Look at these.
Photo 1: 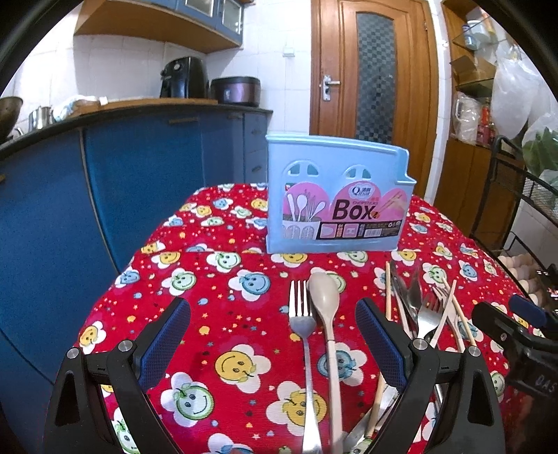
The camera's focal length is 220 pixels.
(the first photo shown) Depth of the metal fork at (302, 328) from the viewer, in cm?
16.9 cm
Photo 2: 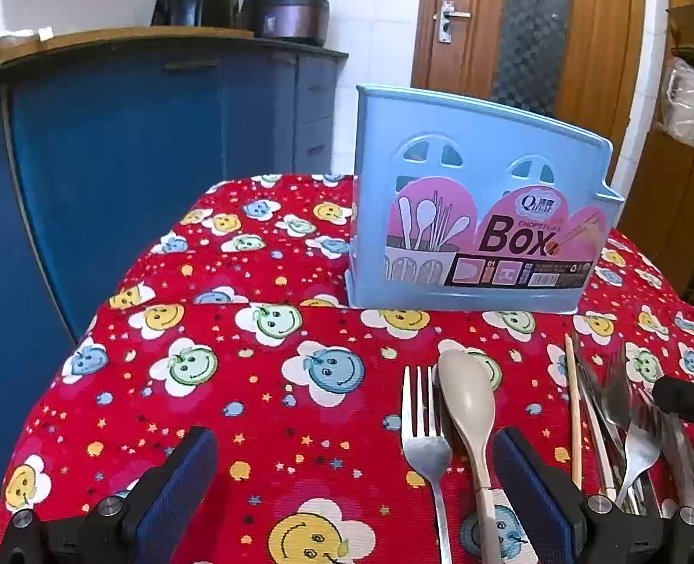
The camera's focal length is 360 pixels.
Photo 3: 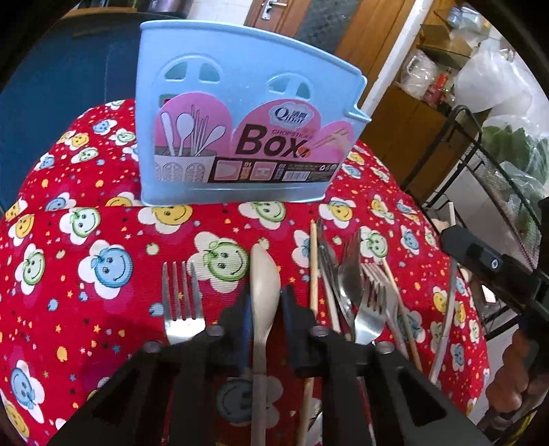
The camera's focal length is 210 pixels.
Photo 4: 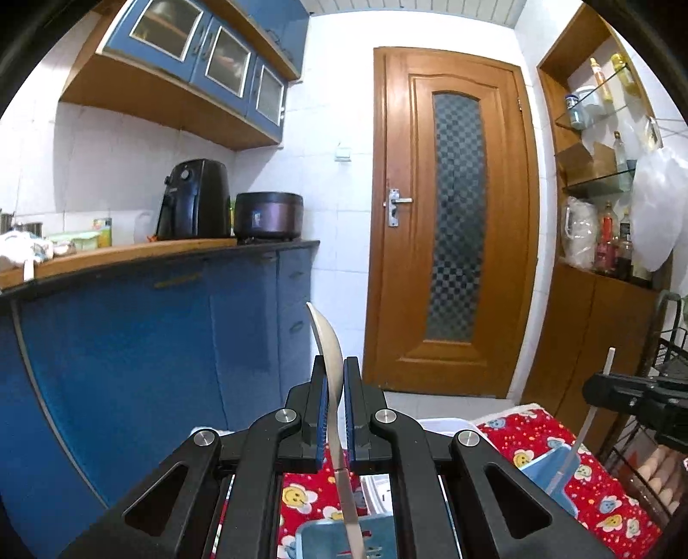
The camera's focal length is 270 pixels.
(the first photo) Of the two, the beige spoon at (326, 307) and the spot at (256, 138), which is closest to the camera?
the beige spoon at (326, 307)
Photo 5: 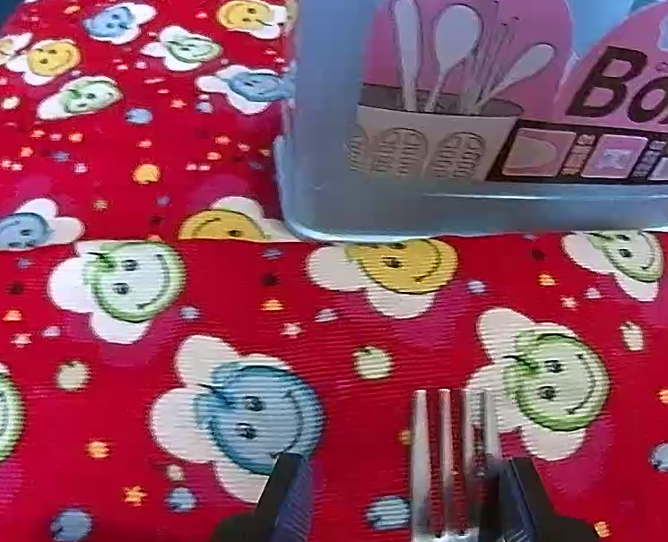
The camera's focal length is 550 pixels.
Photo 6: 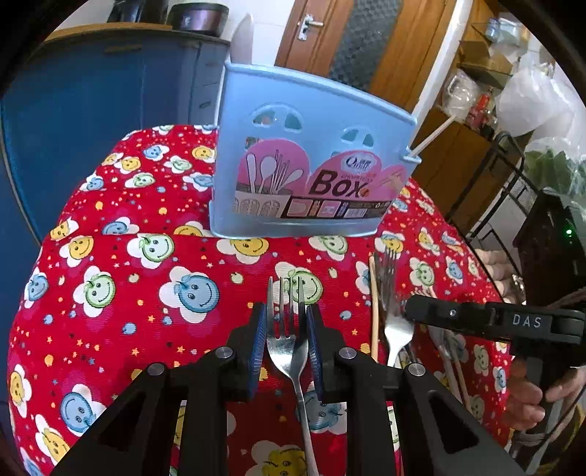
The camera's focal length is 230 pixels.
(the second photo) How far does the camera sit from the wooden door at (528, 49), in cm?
100.3 cm
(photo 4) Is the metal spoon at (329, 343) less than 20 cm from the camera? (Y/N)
Y
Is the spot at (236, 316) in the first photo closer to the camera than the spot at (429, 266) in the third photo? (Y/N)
Y
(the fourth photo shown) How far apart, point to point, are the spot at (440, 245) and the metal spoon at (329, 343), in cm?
119.7 cm
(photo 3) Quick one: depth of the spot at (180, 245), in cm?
12.6 cm
